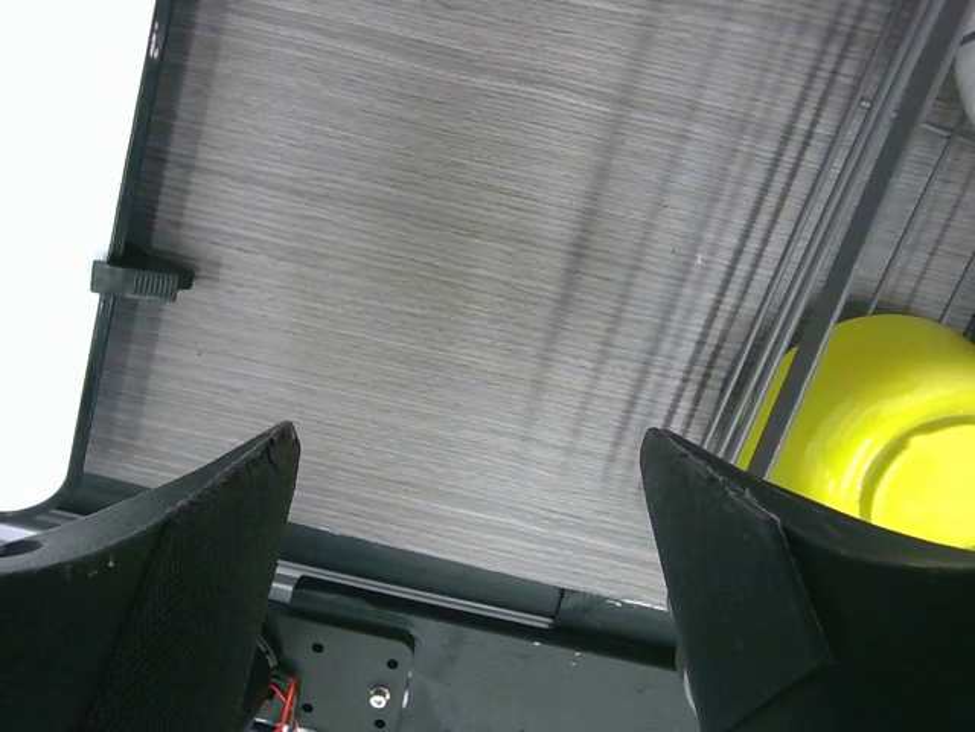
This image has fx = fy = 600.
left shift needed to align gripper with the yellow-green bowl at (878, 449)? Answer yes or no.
No.
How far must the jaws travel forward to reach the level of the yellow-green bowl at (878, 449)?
2.6 centimeters from the fingertips.
